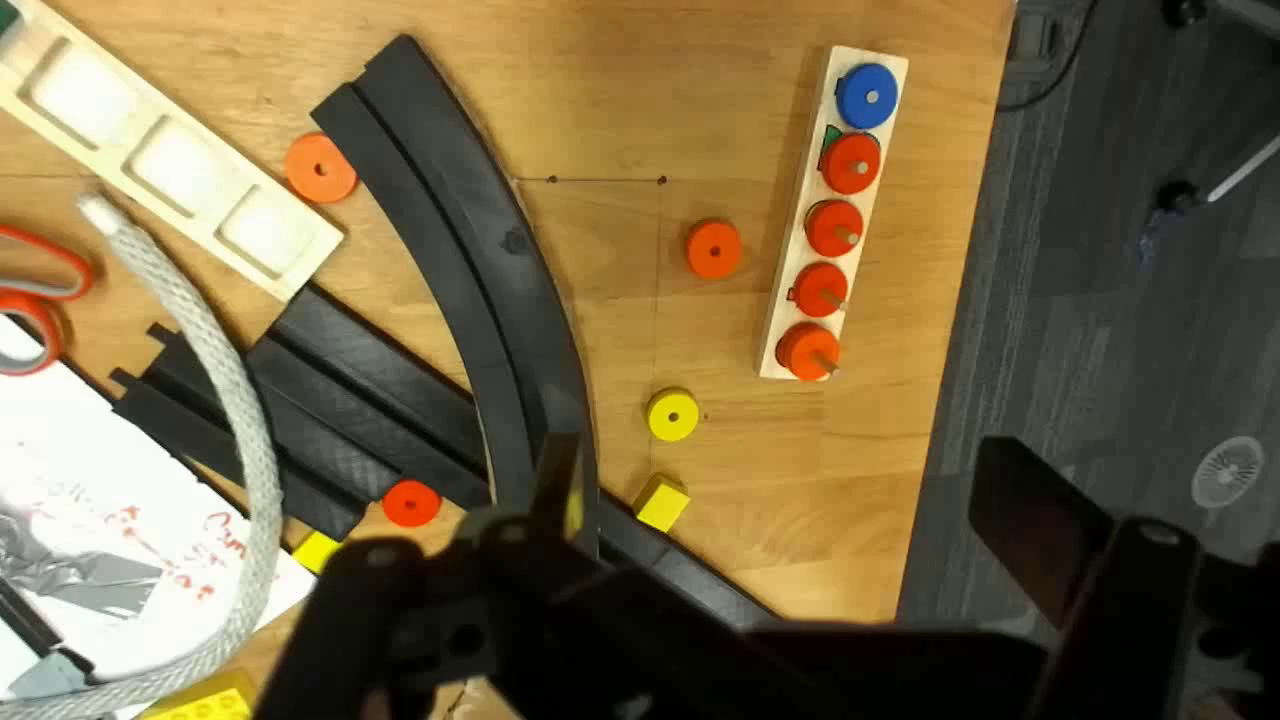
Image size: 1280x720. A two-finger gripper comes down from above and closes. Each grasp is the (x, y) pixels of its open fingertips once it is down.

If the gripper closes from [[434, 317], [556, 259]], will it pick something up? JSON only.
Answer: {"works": true}

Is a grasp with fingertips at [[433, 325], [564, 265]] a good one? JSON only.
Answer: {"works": true}

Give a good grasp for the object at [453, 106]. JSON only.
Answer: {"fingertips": [[421, 302], [559, 250]]}

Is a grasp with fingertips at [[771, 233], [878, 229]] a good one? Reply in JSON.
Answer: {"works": true}

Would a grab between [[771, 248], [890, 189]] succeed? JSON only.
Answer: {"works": true}

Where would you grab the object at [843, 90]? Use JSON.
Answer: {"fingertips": [[776, 221], [878, 231]]}

